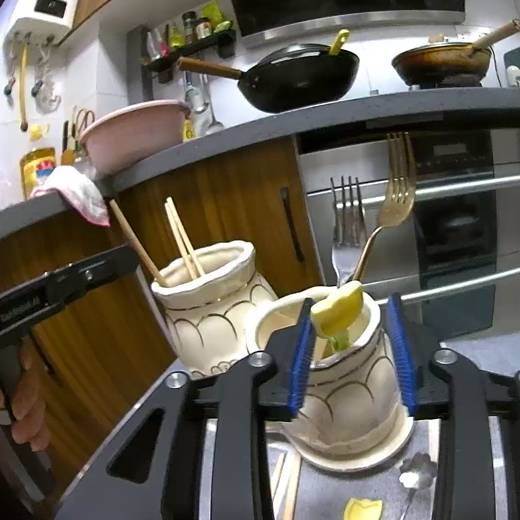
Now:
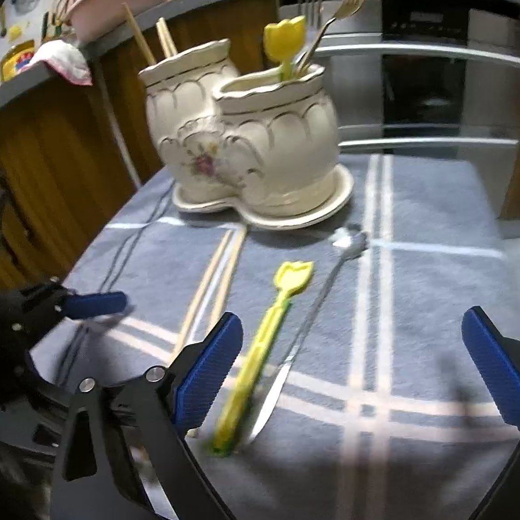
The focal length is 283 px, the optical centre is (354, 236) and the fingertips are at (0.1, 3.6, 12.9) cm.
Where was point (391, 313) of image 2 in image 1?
out of view
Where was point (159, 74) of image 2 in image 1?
[178, 302]
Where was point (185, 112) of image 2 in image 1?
[215, 351]
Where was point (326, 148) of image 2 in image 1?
[388, 398]
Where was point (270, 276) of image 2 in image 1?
[337, 511]
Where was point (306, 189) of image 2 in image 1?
[368, 433]
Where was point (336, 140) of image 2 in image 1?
[395, 379]
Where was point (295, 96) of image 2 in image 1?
[353, 365]
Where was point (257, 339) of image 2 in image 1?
out of view
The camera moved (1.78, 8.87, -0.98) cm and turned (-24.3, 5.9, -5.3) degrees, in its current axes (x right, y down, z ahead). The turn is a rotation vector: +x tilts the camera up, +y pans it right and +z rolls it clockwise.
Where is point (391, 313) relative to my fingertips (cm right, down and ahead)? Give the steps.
Match in image 1: out of view, so can't triangulate
Estimated depth ≈ 16.8 cm
Right of the camera ≈ 2.3 cm
Down from the camera ≈ 4.7 cm
From the fingertips = (right, down, depth) - fingertips = (2.3, 4.7, 16.8) - (0.1, 3.6, 12.9) = (2.2, 1.1, 3.9) cm
Between the fingers? no
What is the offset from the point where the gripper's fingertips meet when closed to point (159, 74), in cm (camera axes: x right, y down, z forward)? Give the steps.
Match in image 1: (178, 302)
Lens distortion: too large to triangulate
Estimated depth ≈ 14.7 cm
Right of the camera ≈ -14.4 cm
Down from the camera ≈ -12.0 cm
From the fingertips = (right, down, depth) - fingertips = (-14.4, -12.0, 14.7) - (0.1, 3.6, 12.9) = (-14.5, -15.6, 1.8) cm
Between the fingers? no
